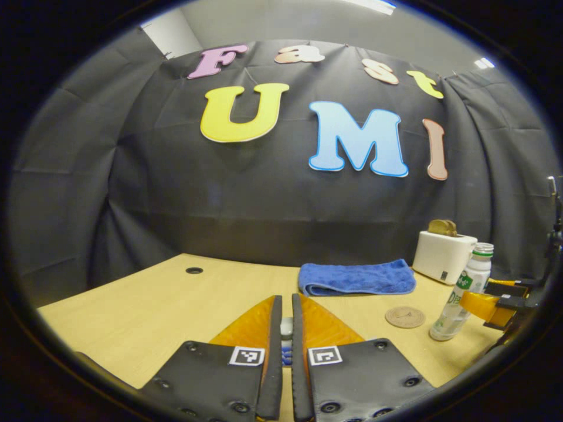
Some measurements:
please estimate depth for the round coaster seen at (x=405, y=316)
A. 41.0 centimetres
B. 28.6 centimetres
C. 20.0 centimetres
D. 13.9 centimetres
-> B
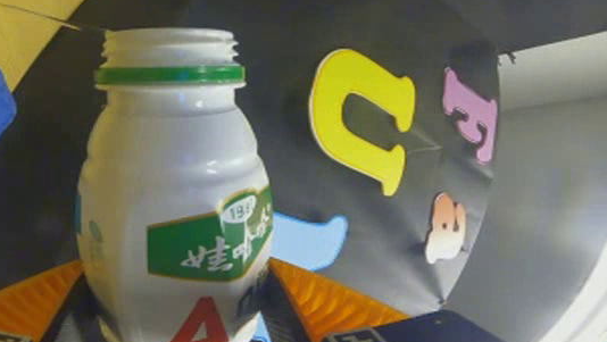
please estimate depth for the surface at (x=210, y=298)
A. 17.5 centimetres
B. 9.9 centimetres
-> B
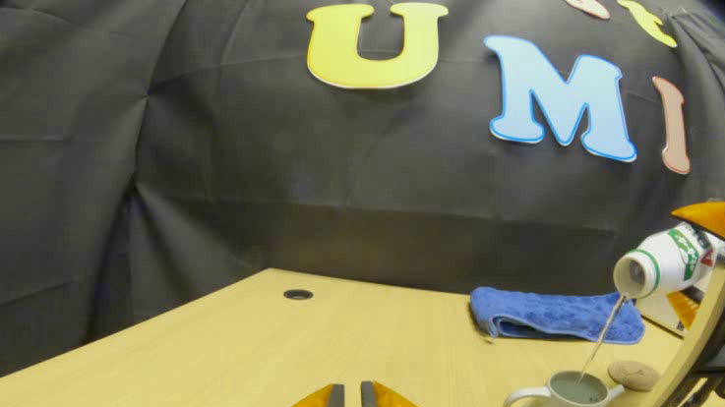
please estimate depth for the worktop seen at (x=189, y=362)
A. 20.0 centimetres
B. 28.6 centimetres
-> B
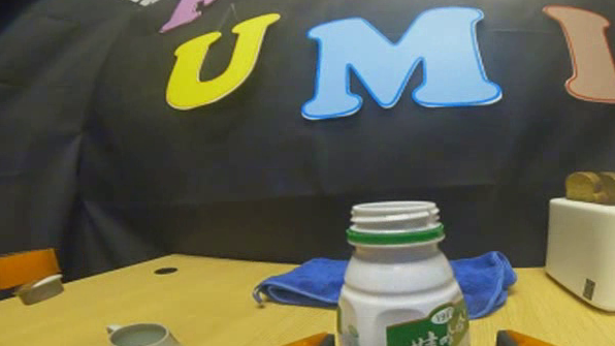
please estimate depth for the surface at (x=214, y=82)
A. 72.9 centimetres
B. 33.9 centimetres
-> A
